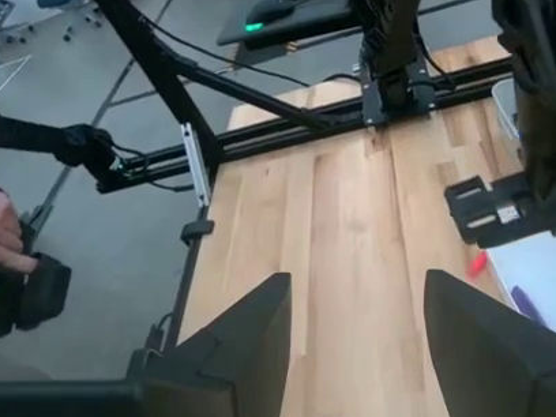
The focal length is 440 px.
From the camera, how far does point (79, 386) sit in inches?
1.44

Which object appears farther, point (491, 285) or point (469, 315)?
point (491, 285)

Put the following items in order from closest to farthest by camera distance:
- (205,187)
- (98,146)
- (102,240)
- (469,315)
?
(469,315)
(205,187)
(98,146)
(102,240)

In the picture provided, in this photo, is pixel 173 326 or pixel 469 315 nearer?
pixel 469 315

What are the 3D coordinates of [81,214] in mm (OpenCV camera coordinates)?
(-1085, 35, 2556)

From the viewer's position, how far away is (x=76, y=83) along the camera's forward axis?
3919mm

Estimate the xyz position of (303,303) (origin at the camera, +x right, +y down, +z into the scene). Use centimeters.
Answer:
(3.6, 12.9, 60.0)

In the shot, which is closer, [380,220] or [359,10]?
[380,220]

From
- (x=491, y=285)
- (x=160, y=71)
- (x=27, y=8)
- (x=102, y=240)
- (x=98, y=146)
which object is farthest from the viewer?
(x=27, y=8)

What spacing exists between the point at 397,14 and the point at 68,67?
4398 millimetres

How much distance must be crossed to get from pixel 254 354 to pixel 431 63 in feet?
2.675

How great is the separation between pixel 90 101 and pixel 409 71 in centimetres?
328.8

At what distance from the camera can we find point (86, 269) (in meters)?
2.215

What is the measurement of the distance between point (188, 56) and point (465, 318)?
2.601ft

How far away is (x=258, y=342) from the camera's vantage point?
0.224ft

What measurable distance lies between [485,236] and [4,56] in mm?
5949

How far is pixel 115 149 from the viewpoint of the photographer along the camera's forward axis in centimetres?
95.7

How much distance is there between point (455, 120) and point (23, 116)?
401.4cm

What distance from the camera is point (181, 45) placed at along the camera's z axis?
0.785m

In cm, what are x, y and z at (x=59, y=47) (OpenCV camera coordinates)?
(-226.1, -168.2, 481.6)

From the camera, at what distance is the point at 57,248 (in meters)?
2.422

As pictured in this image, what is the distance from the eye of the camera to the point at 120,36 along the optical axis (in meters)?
0.702

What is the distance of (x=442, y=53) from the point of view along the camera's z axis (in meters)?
0.842
